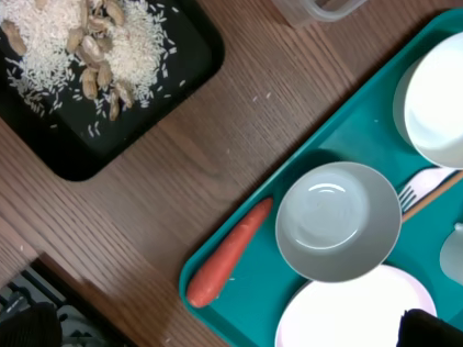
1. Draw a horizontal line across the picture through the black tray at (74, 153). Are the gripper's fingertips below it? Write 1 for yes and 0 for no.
1.
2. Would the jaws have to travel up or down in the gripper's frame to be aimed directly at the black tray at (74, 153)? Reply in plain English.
You'd move down.
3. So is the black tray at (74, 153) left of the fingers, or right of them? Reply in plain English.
Looks like left.
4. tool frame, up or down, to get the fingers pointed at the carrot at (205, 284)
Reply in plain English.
The gripper should go down.
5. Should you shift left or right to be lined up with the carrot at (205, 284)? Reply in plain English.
Left.
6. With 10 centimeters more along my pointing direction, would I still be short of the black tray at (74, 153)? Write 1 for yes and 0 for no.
1
